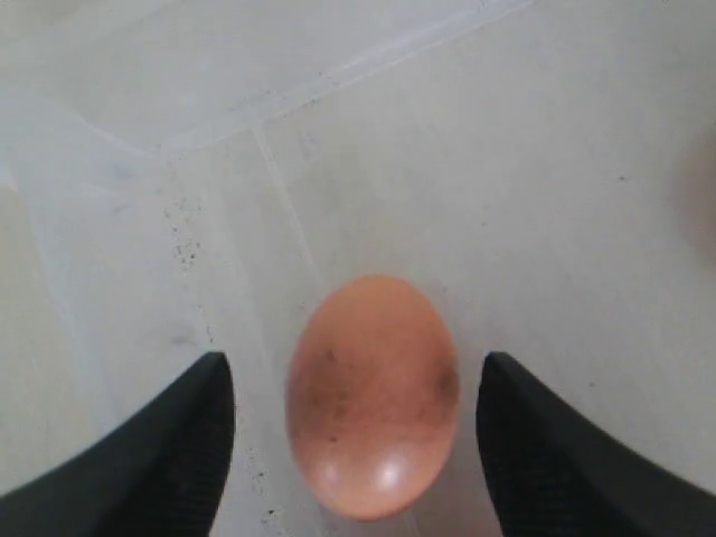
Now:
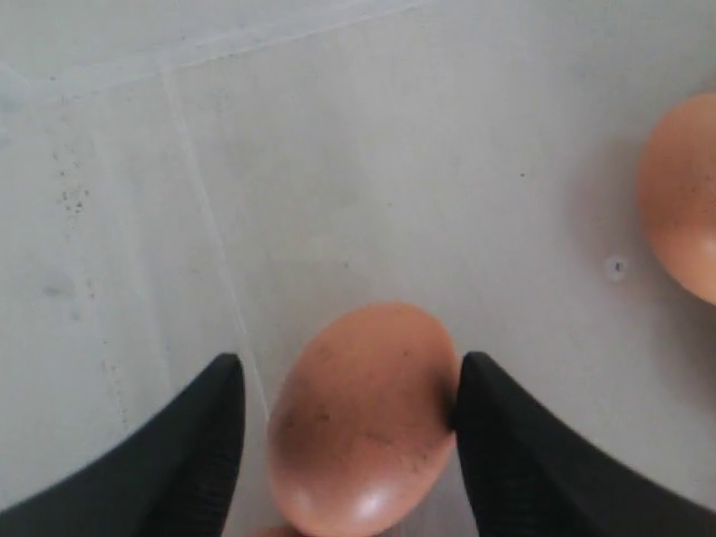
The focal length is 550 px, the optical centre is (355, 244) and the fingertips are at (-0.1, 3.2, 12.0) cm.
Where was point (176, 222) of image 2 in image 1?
[277, 259]
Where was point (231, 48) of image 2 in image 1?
[312, 94]
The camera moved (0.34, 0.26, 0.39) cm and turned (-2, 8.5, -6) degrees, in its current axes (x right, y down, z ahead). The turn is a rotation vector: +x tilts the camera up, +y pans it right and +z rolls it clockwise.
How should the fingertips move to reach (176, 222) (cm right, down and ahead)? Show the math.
Same point in image 1: (277, 259)
Lens distortion: small
Without the rotation = (277, 259) rotated by (2, -8.5, 6) degrees = (191, 227)
Disparity in x = 191 - 176 = 15 px
Pixels from centre = 191 - 355 = -164 px
Depth = (focal length × move right - pixels from centre × move ahead) / disparity = (550 × 0.34 - (-164) × 0.39) / 15 = (187 - (-63.96)) / 15 = 250.96 / 15 = 16.7 cm
Right of the camera = (x - centre x) × depth / focal length = (176 - 355) × 16.7 / 550 = -5.4 cm
Down from the camera = (y - centre y) × depth / focal length = (222 - 244) × 16.7 / 550 = -0.7 cm
From the fingertips = (right, down, depth) - fingertips = (-5.4, -0.7, 16.7) - (-0.1, 3.2, 12.0) = (-5.3, -3.9, 4.7) cm
Between the fingers? no
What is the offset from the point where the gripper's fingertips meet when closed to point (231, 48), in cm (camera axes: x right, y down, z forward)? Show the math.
Same point in image 1: (312, 94)
Lens distortion: small
Without the rotation = (312, 94) rotated by (2, -8.5, 6) degrees = (245, 62)
Disparity in x = 245 - 231 = 14 px
Pixels from centre = 245 - 355 = -110 px
Depth = (focal length × move right - pixels from centre × move ahead) / disparity = (550 × 0.34 - (-110) × 0.39) / 14 = (187 - (-42.9)) / 14 = 229.9 / 14 = 16.4 cm
Right of the camera = (x - centre x) × depth / focal length = (231 - 355) × 16.4 / 550 = -3.7 cm
Down from the camera = (y - centre y) × depth / focal length = (48 - 244) × 16.4 / 550 = -5.8 cm
From the fingertips = (right, down, depth) - fingertips = (-3.7, -5.8, 16.4) - (-0.1, 3.2, 12.0) = (-3.6, -9.0, 4.4) cm
Between the fingers? no
